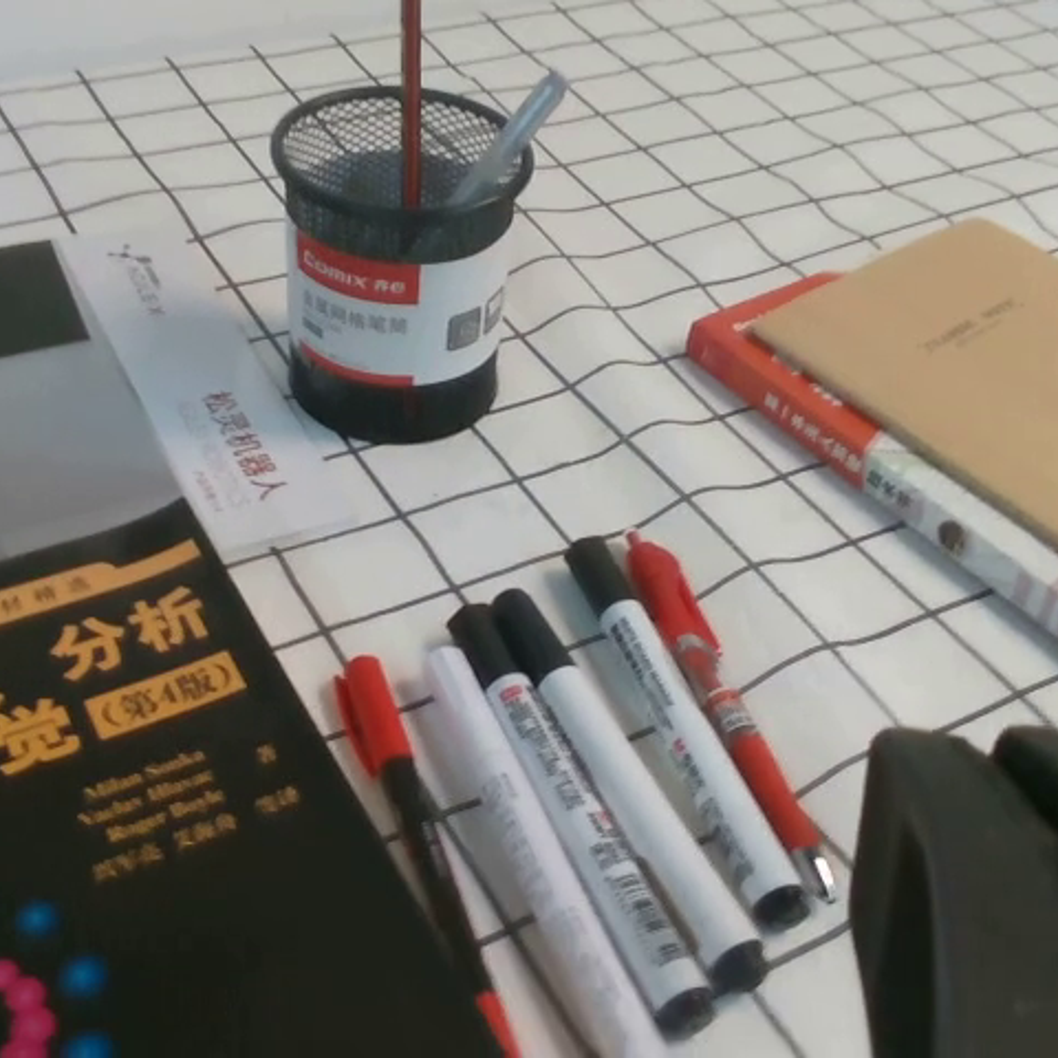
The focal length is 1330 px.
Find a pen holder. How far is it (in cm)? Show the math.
Location: (393, 285)
Edges: (289, 264), (508, 264)
Size in pixels = 508 − 289 = 219 px
Real size ≈ 7.2 cm
Distance from the camera = focal length × real size / size in pixels = 1330 × 7.2 / 219 = 43.7 cm
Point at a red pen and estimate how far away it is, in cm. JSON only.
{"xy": [657, 574], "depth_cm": 40.9}
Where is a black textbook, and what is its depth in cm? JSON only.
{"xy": [69, 827], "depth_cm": 31.4}
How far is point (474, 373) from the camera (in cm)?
46.1
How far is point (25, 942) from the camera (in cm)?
29.3
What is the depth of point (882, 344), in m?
0.495
